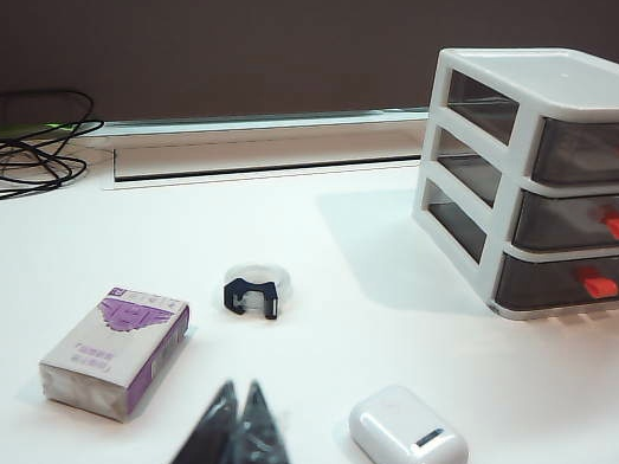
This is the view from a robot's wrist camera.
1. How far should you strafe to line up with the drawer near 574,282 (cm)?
About 20.4 cm to the right, I think.
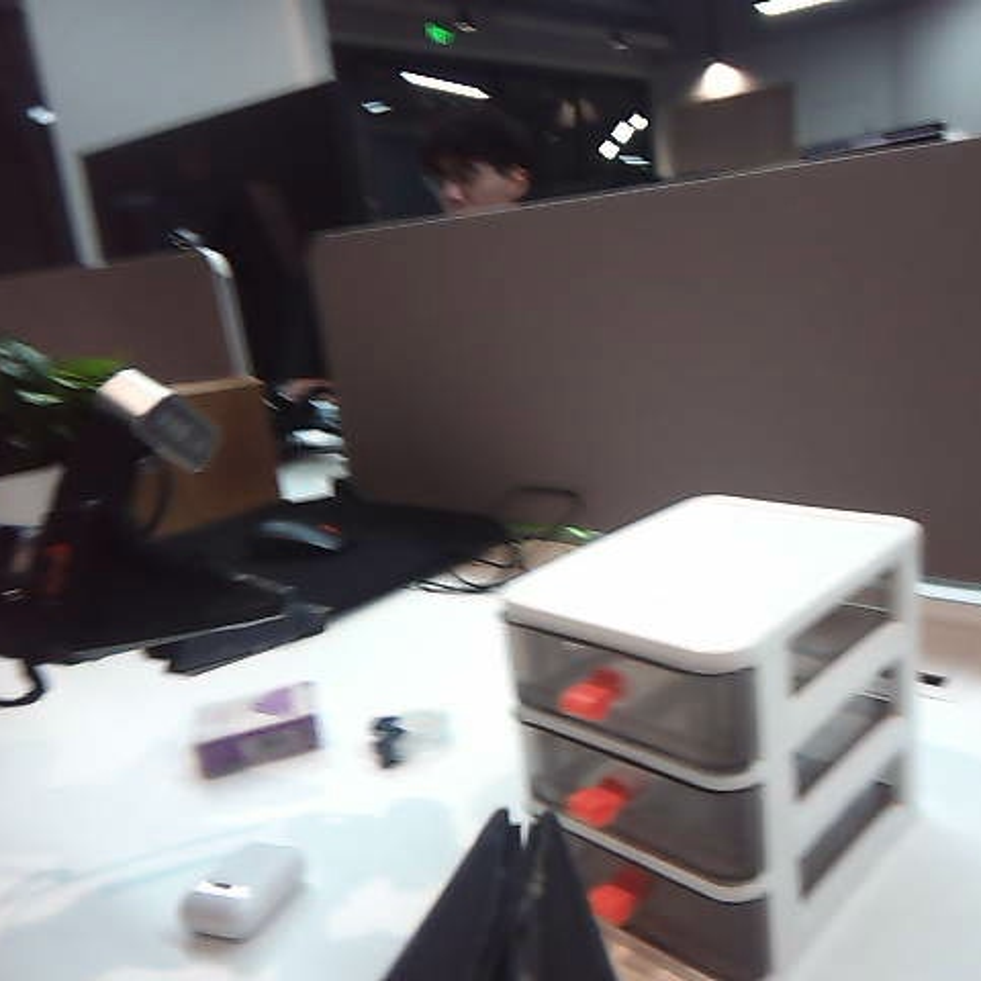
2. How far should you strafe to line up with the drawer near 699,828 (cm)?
About 3.9 cm to the right, I think.
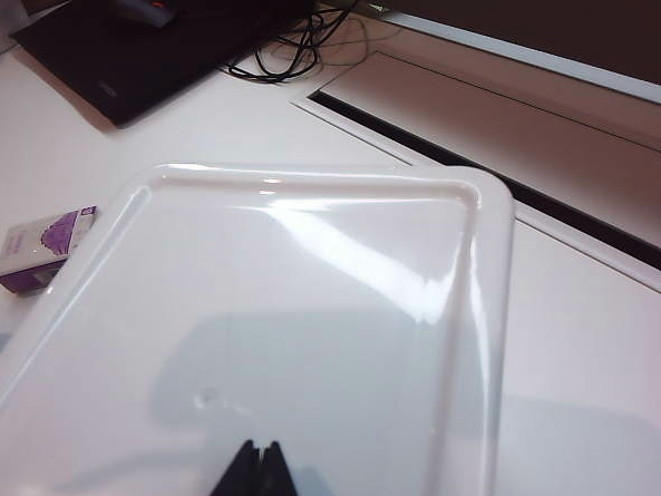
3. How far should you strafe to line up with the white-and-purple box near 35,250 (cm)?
About 20.6 cm to the left, I think.
